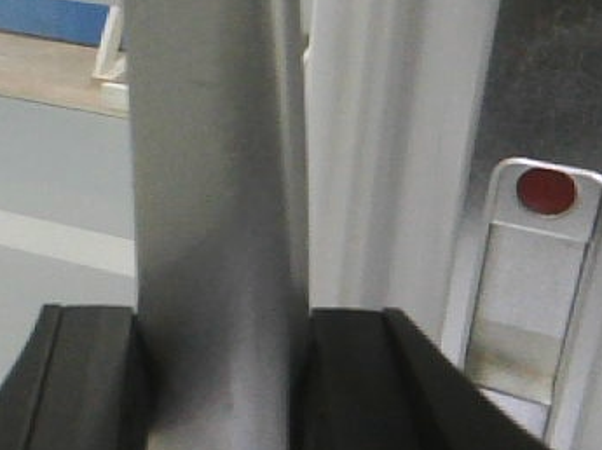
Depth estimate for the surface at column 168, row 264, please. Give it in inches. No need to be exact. Roughly 4 inches from the viewpoint.
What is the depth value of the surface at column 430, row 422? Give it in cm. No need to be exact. Approximately 8 centimetres.
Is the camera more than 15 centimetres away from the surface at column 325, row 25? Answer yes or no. yes
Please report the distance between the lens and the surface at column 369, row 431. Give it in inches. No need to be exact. The depth is 3 inches.
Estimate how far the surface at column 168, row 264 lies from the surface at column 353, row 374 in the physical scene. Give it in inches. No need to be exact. Straight line: 1 inch.
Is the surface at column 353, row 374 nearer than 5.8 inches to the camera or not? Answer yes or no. yes
